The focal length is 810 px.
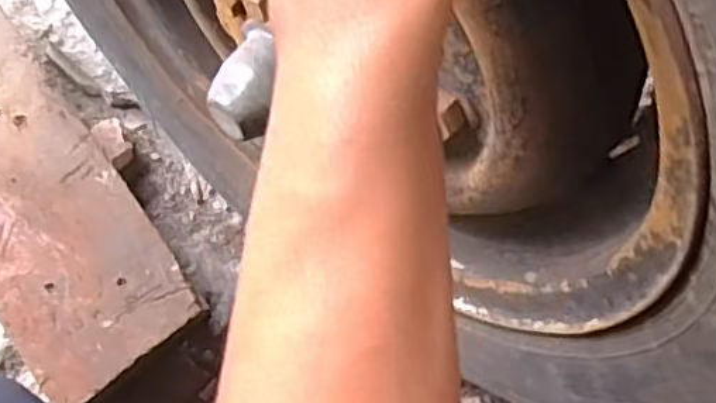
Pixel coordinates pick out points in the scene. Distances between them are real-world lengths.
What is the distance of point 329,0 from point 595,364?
1.078 feet

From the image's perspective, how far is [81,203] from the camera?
0.67 m

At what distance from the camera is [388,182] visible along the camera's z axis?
235 mm

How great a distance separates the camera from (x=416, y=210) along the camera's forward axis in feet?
0.80

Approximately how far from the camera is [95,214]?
66.5cm

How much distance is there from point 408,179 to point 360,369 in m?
0.06

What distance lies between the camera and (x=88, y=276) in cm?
64.9

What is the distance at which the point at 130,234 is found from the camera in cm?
66.3

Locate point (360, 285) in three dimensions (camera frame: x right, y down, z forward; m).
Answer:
(0.000, 0.024, 0.234)

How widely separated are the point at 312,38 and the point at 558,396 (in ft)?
1.22

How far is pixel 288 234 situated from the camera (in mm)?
237

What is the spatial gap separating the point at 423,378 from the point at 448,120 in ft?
0.75

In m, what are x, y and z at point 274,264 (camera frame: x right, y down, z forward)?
(-0.025, 0.019, 0.239)

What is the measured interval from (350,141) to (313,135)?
0.01m

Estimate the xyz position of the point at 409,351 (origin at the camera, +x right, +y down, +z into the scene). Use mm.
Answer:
(14, 44, 240)

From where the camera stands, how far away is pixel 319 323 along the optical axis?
0.23 m

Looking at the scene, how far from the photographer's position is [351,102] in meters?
0.23
